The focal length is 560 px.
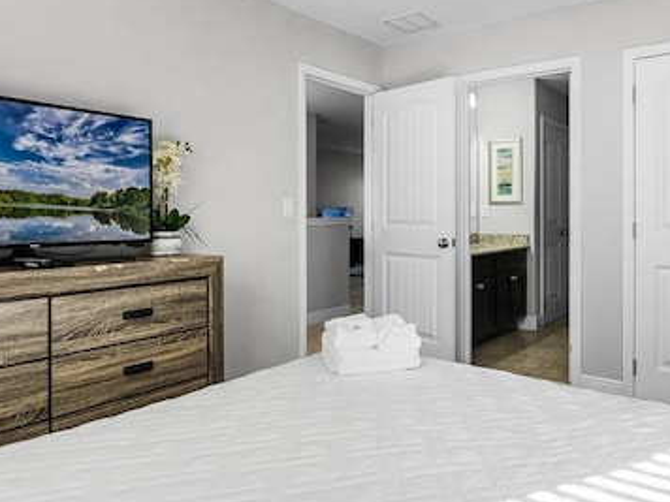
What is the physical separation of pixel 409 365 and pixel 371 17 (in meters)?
2.70

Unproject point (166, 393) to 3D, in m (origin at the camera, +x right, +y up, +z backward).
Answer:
(-0.73, -0.63, -2.63)

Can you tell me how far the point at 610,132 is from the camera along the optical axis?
3378mm

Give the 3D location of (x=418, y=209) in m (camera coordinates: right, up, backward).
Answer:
(0.64, 0.32, -4.15)

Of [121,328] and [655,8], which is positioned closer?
[121,328]

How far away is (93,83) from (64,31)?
253 millimetres

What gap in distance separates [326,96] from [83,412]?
198 inches

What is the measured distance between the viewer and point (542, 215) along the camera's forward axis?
5.73 metres

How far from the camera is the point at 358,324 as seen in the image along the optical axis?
6.89 ft

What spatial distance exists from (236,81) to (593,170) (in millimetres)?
2334

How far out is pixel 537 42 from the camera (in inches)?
143

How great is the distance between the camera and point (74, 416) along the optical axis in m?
2.31

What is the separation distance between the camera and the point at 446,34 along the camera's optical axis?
4087 mm

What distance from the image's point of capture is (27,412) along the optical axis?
85.6 inches

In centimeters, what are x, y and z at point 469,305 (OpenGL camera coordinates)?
(102, -40, -413)

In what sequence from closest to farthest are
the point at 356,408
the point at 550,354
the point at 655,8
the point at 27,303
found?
the point at 356,408 → the point at 27,303 → the point at 655,8 → the point at 550,354

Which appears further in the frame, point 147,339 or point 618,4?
point 618,4

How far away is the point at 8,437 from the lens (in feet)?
7.05

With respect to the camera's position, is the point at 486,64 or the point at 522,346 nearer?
the point at 486,64

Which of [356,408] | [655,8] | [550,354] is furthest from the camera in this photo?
[550,354]

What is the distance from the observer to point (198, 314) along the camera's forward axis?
8.90 ft

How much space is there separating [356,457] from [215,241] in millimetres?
2208

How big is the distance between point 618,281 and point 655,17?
1.65 m
